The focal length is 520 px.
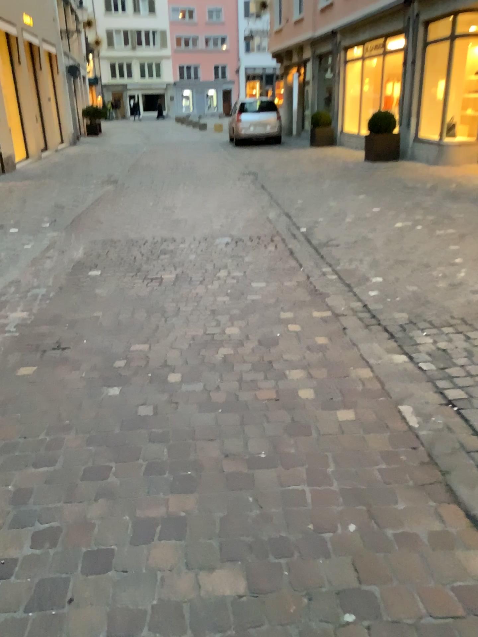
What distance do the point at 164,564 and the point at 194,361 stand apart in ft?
4.62

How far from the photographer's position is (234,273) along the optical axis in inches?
176

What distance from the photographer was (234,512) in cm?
177

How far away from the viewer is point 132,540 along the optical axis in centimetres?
166

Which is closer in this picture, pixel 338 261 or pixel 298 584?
pixel 298 584

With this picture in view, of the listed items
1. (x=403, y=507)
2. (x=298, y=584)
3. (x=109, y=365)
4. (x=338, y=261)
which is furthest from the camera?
(x=338, y=261)

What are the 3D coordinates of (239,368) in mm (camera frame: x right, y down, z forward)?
(6, 302, 2793)

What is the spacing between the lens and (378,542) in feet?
5.37

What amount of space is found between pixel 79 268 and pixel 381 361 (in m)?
2.98

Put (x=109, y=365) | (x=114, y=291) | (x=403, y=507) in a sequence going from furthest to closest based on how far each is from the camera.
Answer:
(x=114, y=291) > (x=109, y=365) > (x=403, y=507)

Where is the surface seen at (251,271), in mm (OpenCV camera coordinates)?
(116, -348, 4523)

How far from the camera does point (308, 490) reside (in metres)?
1.87

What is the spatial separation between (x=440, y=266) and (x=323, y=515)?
3.20 meters

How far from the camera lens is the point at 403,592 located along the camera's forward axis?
1466 millimetres

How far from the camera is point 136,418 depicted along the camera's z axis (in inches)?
92.8

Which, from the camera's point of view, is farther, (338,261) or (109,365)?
(338,261)

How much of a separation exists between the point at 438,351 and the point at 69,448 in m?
1.99

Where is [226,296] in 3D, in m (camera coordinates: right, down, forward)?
(-0.09, -0.12, 3.92)

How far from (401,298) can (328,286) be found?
1.90ft

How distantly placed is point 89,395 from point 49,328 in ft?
3.50

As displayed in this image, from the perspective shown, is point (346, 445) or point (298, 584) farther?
point (346, 445)

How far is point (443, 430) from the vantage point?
2.21 m

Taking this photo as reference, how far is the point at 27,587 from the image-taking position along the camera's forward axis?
1.51 metres
